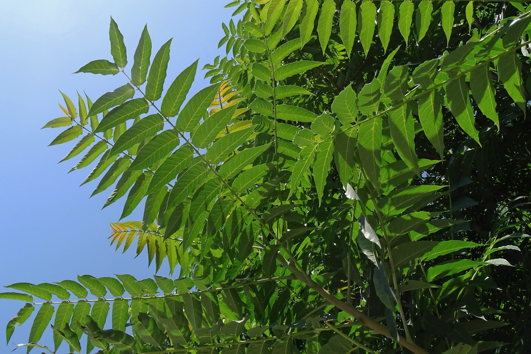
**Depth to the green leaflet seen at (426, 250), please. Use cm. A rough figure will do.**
70 cm

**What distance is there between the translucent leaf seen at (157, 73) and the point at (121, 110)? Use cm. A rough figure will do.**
8 cm

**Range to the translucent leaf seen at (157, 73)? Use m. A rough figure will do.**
0.77 m

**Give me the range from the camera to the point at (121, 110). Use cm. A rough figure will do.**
77 cm

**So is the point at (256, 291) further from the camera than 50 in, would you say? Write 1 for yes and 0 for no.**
0

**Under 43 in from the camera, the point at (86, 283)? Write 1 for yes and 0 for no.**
1

